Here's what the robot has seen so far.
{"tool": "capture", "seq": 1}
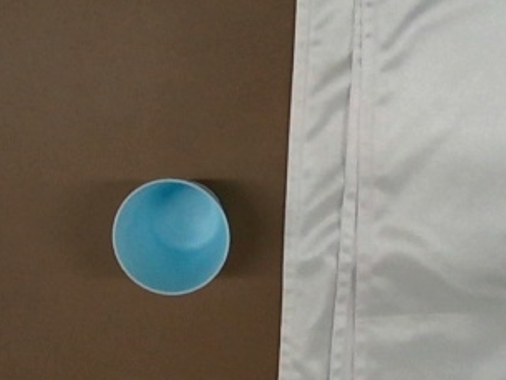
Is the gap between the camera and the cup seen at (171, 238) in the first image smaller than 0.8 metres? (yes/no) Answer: Yes
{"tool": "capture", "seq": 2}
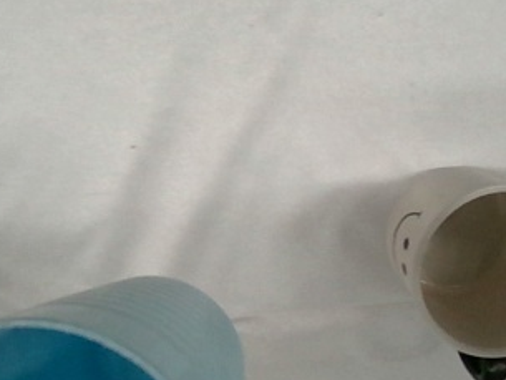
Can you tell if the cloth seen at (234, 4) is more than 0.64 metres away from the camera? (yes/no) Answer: No
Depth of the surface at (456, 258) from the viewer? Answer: About 0.415 metres
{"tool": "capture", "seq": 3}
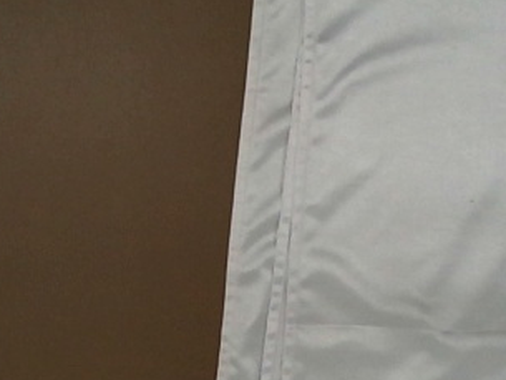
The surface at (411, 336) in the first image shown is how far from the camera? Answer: About 0.505 metres
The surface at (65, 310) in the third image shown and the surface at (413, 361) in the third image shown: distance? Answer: About 0.328 metres
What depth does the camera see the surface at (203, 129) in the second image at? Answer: About 0.400 metres
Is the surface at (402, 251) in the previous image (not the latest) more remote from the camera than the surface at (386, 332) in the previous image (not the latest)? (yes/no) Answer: No
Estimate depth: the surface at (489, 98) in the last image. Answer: About 0.566 metres
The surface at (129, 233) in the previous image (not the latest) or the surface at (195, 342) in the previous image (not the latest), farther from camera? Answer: The surface at (129, 233) in the previous image (not the latest)
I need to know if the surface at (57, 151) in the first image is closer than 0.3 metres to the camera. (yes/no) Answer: No
